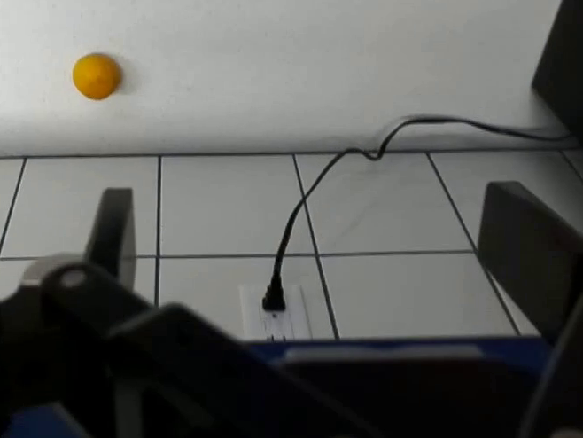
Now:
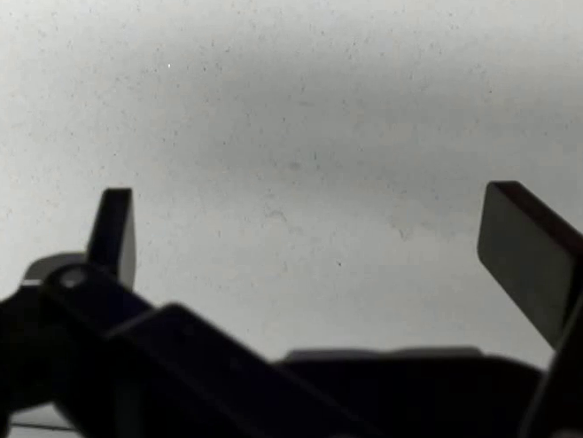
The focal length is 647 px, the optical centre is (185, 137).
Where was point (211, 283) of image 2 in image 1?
[201, 8]
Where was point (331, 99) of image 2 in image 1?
out of view
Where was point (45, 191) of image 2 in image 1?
out of view
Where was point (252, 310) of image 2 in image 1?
[241, 31]
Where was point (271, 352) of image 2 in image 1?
[261, 68]
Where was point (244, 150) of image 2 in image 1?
out of view
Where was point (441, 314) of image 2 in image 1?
[411, 15]
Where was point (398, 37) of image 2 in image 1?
out of view
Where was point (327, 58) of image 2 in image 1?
out of view
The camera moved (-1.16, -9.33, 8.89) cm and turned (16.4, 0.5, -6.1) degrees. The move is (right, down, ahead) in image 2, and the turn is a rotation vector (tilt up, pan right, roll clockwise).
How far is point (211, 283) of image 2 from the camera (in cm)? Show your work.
Match in image 1: (201, 8)
Lens distortion: small
Without the rotation = (201, 8) rotated by (-16.4, -0.5, 6.1) degrees = (199, 197)
Disparity in y = 197 - 283 = -86 px
Pixels from centre = 197 - 137 = 60 px
Depth = (focal length × move down - pixels from centre × move ahead) / disparity = (647 × (-9.33) - 60 × 8.89) / (-86) = (-6036.51 - 533.4) / (-86) = -6569.91 / (-86) = 76.4 cm
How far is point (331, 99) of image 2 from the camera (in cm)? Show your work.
Match in image 1: out of view, so can't triangulate
Estimated depth ≈ 67.9 cm
